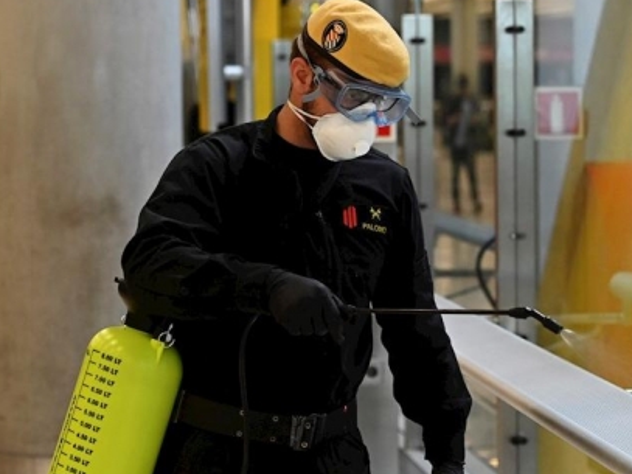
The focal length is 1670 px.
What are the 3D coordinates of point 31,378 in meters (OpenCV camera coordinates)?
(-1.14, 0.57, 6.67)

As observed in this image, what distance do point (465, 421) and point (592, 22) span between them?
277 centimetres

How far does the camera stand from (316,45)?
10.5ft

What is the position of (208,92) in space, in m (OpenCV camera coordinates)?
(-0.53, -0.72, 8.24)

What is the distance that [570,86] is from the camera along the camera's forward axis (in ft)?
19.5

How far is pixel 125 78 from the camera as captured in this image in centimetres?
658

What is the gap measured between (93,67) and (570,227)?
77.9 inches

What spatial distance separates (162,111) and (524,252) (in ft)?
5.19

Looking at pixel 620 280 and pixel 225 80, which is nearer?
pixel 620 280

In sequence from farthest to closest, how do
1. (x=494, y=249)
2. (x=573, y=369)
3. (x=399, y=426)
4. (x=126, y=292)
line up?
(x=399, y=426), (x=494, y=249), (x=573, y=369), (x=126, y=292)

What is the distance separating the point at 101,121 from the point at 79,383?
11.5 feet

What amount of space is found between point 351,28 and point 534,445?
3235 millimetres

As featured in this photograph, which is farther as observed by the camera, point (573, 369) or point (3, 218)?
point (3, 218)

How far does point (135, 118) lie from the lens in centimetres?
660

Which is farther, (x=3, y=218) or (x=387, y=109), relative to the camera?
(x=3, y=218)

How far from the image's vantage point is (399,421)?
768 centimetres

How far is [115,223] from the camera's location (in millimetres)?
6605

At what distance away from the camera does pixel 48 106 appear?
654 centimetres

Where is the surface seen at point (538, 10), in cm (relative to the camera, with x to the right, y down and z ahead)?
(81, -83, 618)

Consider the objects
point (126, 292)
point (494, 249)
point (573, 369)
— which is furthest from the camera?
point (494, 249)

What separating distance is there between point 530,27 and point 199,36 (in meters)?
2.97

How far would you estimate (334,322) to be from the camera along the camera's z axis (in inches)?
111

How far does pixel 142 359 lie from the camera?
10.1ft
